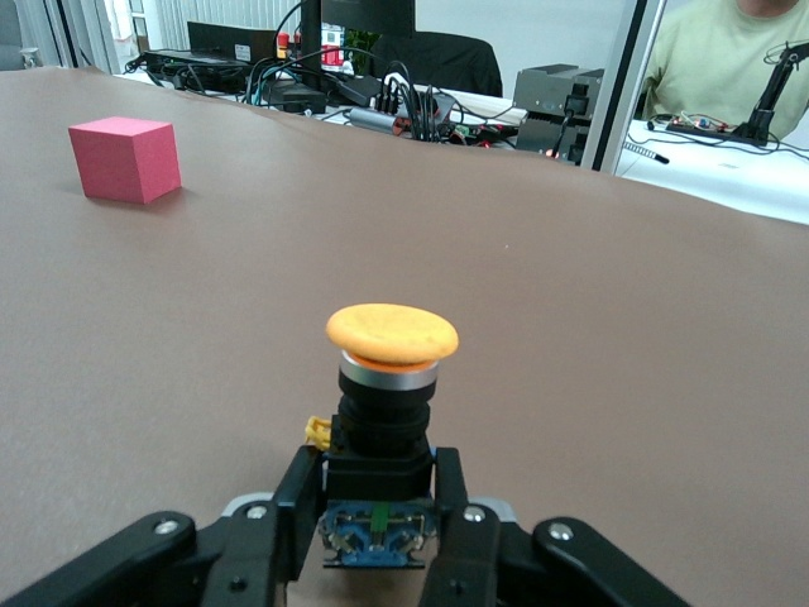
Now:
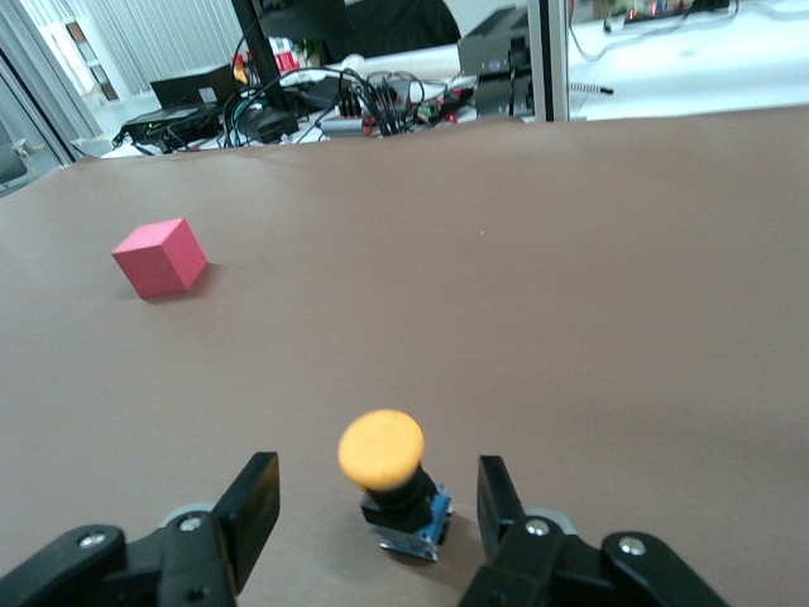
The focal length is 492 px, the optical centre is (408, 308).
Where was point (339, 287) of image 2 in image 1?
[327, 250]
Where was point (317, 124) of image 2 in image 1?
[346, 111]
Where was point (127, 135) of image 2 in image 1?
[143, 64]
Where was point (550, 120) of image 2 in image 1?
[596, 170]
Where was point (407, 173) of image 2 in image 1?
[432, 174]
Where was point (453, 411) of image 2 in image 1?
[439, 423]
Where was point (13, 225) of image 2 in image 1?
out of view
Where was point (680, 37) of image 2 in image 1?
[721, 152]
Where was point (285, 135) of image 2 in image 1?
[309, 111]
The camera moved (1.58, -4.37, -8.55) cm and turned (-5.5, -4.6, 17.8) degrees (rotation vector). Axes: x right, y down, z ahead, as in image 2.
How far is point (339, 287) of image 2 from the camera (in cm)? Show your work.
Match in image 1: (327, 250)
Lens distortion: small
Corrected for the turn = (327, 250) rotated by (5.5, 4.6, -17.8) degrees = (345, 225)
Parallax in y = 225 - 287 = -62 px
Pixels from centre = 225 - 308 = -83 px
Depth = (focal length × move down - pixels from centre × move ahead) / parallax = (492 × (-4.37) - (-83) × (-8.55)) / (-62) = (-2150.04 - 709.65) / (-62) = -2859.69 / (-62) = 46.1 cm
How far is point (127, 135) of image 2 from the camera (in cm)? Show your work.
Match in image 1: (143, 64)
Lens distortion: small
Corrected for the turn = (143, 64) rotated by (5.5, 4.6, -17.8) degrees = (113, 105)
Parallax in y = 105 - 135 = -30 px
Pixels from centre = 105 - 308 = -203 px
Depth = (focal length × move down - pixels from centre × move ahead) / parallax = (492 × (-4.37) - (-203) × (-8.55)) / (-30) = (-2150.04 - 1735.65) / (-30) = -3885.69 / (-30) = 129.5 cm
